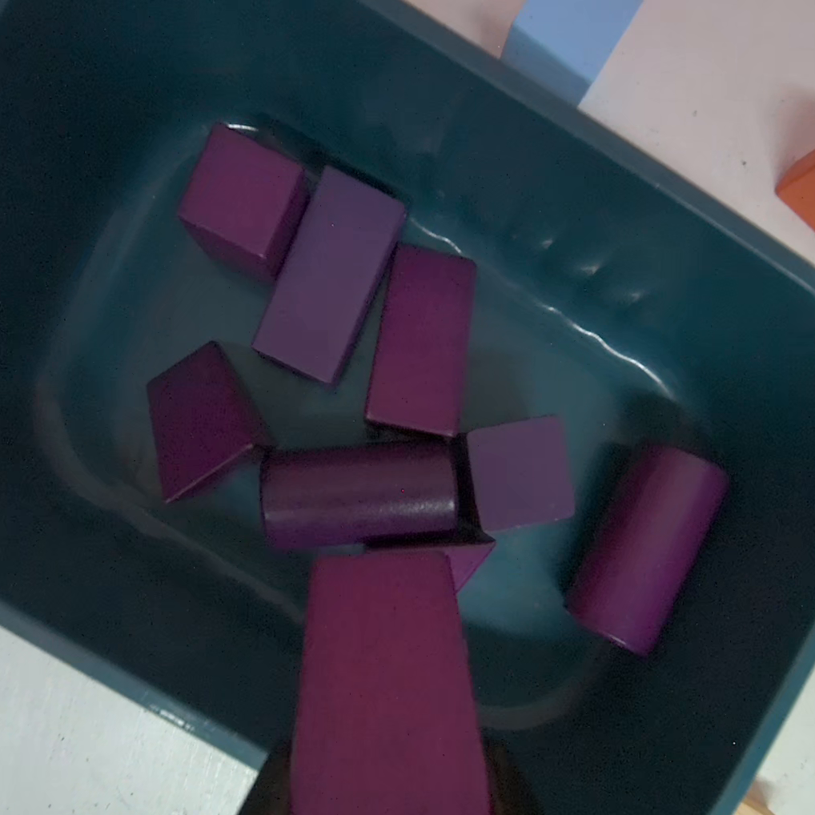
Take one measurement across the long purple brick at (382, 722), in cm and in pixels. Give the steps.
Physical size ≈ 2.9 cm
Edge pixels: (295, 726), (476, 718)
Size in the image = sqrt((476 - 295)^2 + (726 - 718)^2) = 181 px
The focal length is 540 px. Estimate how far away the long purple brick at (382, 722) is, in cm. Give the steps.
Distance = focal length * physical size / size in the image = 540 * 2.9 / 181 = 8.7 cm
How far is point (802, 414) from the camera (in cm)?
15.1
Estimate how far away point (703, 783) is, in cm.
13.9
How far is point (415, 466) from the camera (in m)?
0.163
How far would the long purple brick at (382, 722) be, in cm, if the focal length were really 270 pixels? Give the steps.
Distance = focal length * physical size / size in the image = 270 * 2.9 / 181 = 4.3 cm
